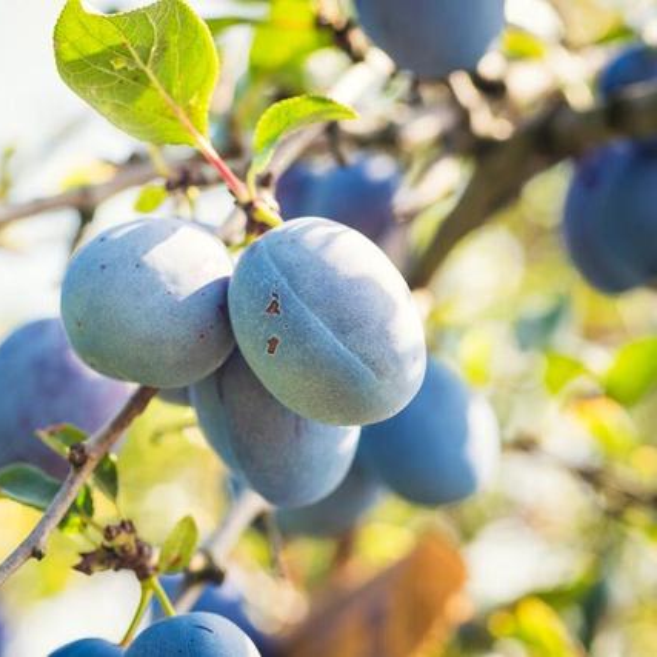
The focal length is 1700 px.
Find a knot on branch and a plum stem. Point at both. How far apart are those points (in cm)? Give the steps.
Knot on branch: pixel (119, 553), depth ≈ 33.4 cm
Plum stem: pixel (137, 613), depth ≈ 33.4 cm
Difference in the image plane ≈ 1.2 cm
Depth difference = 33.4 - 33.4 = 0.0 cm
Distance = sqrt(difference in the image plane^2 + depth difference^2) = sqrt(1.2^2 + 0.0^2) = 1.2 cm
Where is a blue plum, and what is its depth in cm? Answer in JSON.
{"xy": [328, 323], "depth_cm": 29.1}
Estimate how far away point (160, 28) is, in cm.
31.1
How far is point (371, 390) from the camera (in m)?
0.291
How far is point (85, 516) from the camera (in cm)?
34.1
